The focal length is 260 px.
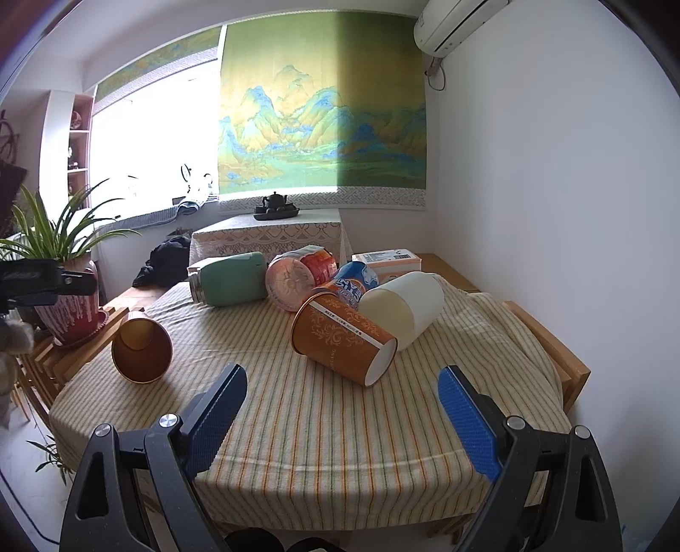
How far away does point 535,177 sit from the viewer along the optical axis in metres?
0.729

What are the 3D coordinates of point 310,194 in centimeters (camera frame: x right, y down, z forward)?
(-21.4, -67.6, 168.5)

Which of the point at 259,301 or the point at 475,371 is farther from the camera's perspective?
the point at 259,301

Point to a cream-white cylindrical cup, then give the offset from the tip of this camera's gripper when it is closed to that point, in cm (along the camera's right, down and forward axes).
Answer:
(404, 307), offset (6.2, -2.3, 12.9)

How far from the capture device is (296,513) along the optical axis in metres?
0.138

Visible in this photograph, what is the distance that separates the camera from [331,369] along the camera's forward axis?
0.244 m

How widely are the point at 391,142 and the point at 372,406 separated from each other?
1776 mm

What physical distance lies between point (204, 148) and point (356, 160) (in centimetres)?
132.3

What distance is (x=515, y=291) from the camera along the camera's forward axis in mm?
955

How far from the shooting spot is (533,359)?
274mm

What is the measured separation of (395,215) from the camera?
176.4cm

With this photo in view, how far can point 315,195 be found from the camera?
1.691m

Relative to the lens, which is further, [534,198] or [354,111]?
[354,111]

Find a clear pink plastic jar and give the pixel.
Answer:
[291,280]

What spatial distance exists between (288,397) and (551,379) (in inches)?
12.31

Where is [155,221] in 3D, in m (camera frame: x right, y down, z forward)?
(-1.457, -0.570, 1.621)

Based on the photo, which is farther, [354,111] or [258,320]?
[354,111]

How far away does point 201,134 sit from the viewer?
168.3 centimetres

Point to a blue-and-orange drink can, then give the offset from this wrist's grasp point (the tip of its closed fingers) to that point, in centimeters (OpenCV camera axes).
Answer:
(352, 282), offset (1.3, -5.1, 20.1)

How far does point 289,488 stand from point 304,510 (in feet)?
0.073
